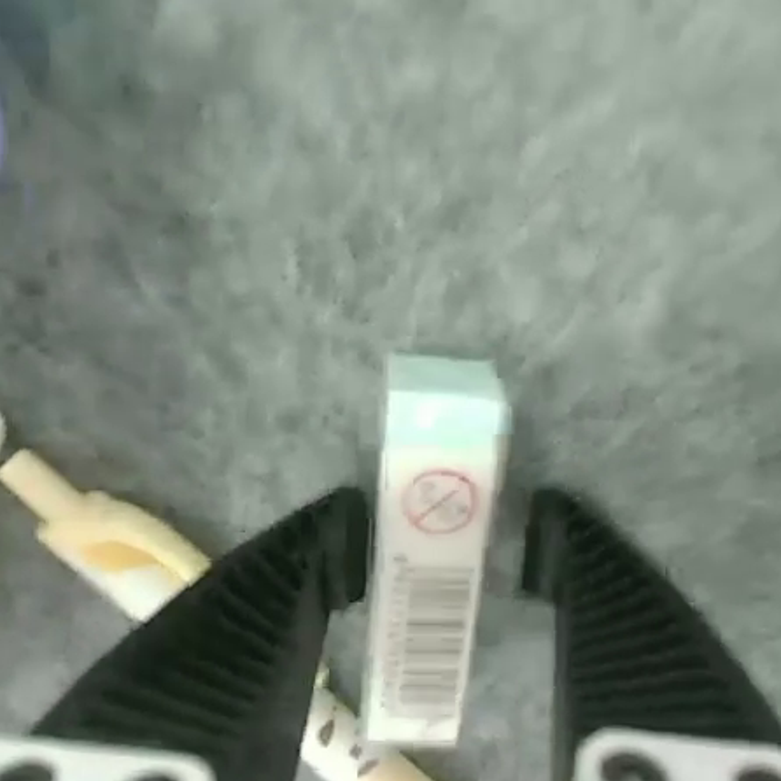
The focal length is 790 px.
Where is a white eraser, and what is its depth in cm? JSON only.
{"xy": [435, 643], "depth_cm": 12.1}
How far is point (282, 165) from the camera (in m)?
0.10
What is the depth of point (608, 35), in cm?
9.8
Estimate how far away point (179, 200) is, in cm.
10.3
